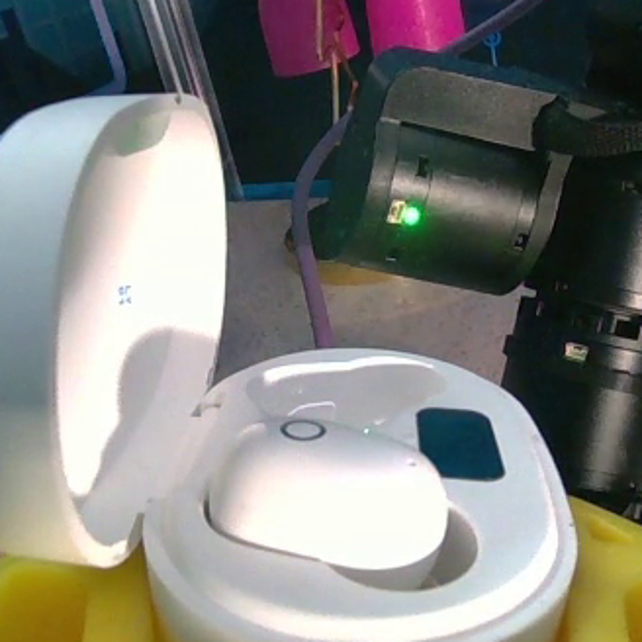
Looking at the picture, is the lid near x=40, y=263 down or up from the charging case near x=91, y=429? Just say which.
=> up
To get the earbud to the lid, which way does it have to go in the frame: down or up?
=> up
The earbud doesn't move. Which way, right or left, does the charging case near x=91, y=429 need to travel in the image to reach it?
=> right
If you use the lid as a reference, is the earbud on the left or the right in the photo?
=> right
